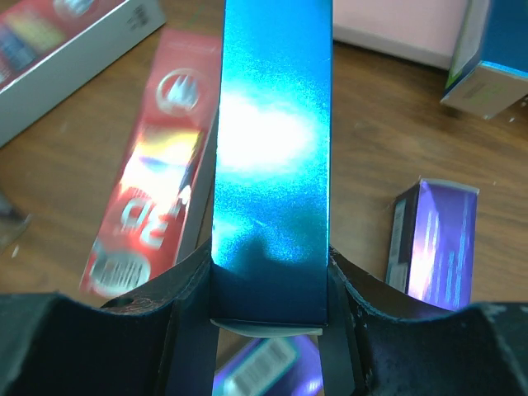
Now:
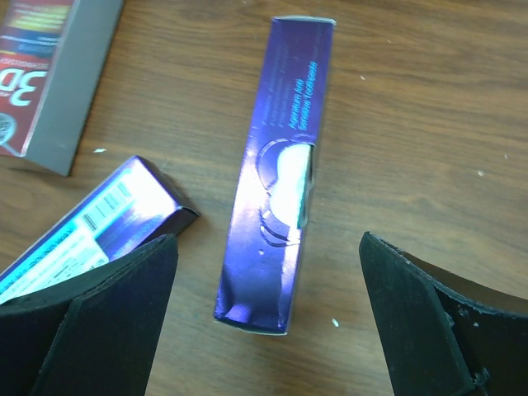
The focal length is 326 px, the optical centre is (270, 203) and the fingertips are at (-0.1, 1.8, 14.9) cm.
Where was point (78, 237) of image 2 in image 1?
out of view
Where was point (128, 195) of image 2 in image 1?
[282, 358]
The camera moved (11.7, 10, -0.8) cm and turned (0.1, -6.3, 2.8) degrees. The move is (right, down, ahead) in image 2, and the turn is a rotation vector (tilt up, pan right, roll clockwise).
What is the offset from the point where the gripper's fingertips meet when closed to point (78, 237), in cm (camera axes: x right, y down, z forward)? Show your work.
In image 1: out of view, so can't triangulate
Estimated depth ≈ 19.2 cm
Right of the camera ≈ -11.5 cm
Down from the camera ≈ 2.0 cm
Offset = (right, down, depth) − fingertips = (-11.5, 2.0, 19.2) − (-0.1, 1.8, 14.9) = (-11.4, 0.2, 4.3) cm
Between the fingers? no
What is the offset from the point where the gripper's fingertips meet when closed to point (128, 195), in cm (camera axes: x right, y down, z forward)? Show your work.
In image 1: (282, 358)
Lens distortion: small
Corrected for the turn = (282, 358) rotated by (-0.1, 6.3, -2.8) degrees = (326, 359)
Parallax in x = 326 − 128 = 198 px
Pixels from centre = 326 − 270 = 56 px
Depth = (focal length × move right − pixels from centre × move ahead) ÷ parallax = (326 × 11.7 − 56 × (-0.8)) ÷ 198 = (3814.2 − (-44.8)) ÷ 198 = 3859 ÷ 198 = 19.5 cm
Right of the camera = (x − centre x) × depth ÷ focal length = (128 − 270) × 19.5 ÷ 326 = -8.5 cm
Down from the camera = (y − centre y) × depth ÷ focal length = (195 − 203) × 19.5 ÷ 326 = -0.5 cm
Offset = (right, down, depth) − fingertips = (-8.5, -0.5, 19.5) − (-0.1, 1.8, 14.9) = (-8.4, -2.3, 4.6) cm
Between the fingers? no
